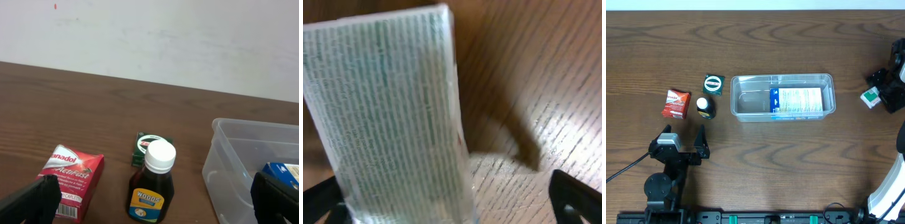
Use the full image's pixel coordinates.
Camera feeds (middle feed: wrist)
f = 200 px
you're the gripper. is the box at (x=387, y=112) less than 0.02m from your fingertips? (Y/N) N
